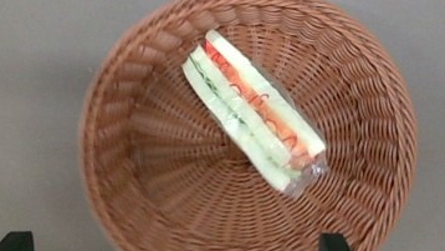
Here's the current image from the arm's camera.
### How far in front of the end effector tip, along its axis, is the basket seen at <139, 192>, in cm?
29.4cm

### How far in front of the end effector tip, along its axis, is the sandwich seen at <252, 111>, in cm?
20.8cm

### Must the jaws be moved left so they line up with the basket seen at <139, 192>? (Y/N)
Y

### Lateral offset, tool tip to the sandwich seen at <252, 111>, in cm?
right: 4.2cm

